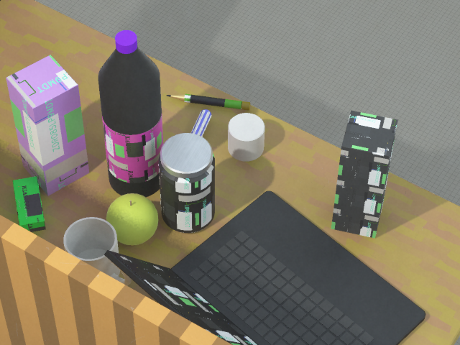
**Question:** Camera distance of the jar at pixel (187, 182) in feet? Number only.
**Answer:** 5.9

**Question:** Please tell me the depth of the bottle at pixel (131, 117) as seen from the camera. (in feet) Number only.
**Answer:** 5.9

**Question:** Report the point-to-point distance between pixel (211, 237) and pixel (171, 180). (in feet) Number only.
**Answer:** 0.4

